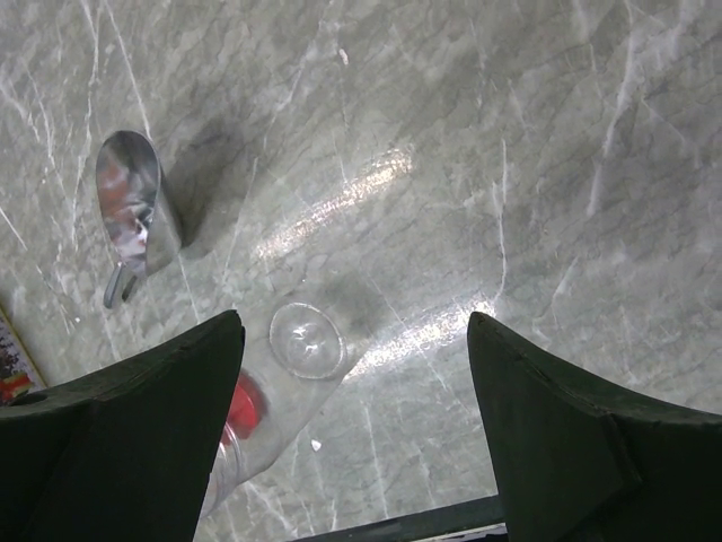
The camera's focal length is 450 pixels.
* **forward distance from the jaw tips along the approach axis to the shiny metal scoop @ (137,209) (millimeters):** 113
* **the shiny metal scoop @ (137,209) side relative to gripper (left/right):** left
